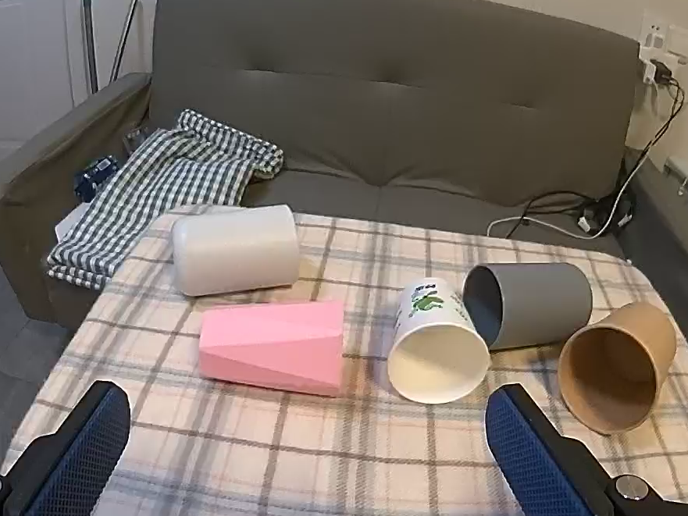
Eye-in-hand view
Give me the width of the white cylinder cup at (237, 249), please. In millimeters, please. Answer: 72 millimeters
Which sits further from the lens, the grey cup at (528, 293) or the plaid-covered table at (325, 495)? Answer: the grey cup
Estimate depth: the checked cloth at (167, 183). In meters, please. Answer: 0.900 meters
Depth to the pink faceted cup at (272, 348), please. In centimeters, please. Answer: 30.9 centimeters
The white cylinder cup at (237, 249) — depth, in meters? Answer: 0.390 meters
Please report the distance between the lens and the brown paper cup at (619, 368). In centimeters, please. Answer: 35.5 centimeters
